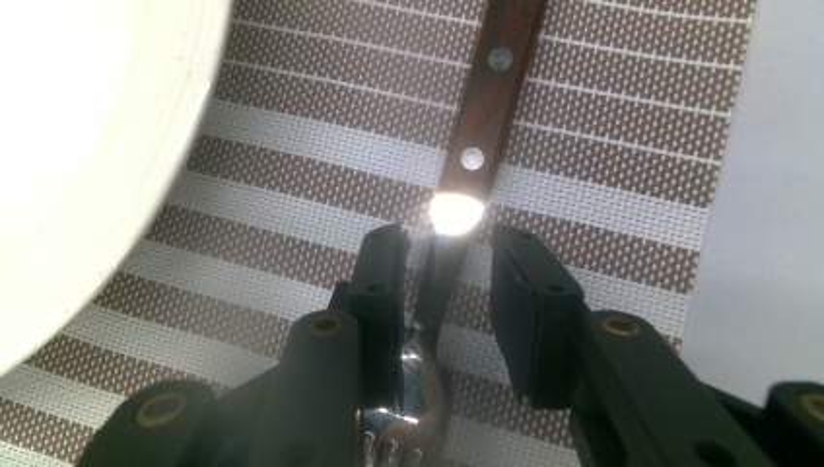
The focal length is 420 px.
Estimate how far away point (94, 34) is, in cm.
12.2
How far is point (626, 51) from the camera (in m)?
0.112
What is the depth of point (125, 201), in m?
0.088
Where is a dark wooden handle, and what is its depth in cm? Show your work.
Pixel: (510, 26)
Edges: (466, 88), (516, 102)
Size in pixels = √((516 - 466)² + (102 - 88)²) = 52 px
True size ≈ 1.4 cm
Depth = focal length × true size / size in pixels = 420 × 1.4 / 52 = 11.3 cm
